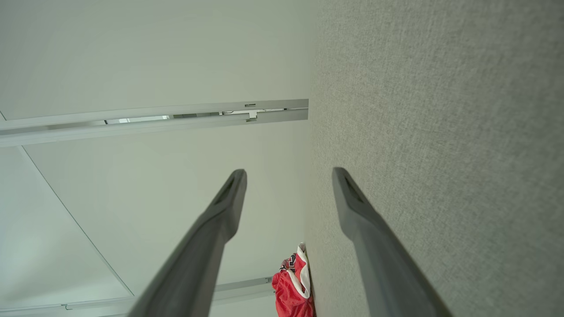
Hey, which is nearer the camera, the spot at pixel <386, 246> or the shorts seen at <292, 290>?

Closer: the spot at pixel <386, 246>

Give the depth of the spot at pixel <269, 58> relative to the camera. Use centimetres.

65.7 centimetres from the camera.

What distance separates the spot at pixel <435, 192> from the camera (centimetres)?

About 14.0 centimetres from the camera.

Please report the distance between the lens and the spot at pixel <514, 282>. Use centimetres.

9.9 centimetres or so.

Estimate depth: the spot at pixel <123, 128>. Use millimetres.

About 648 millimetres from the camera.

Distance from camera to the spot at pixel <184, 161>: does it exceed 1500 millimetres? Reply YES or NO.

NO

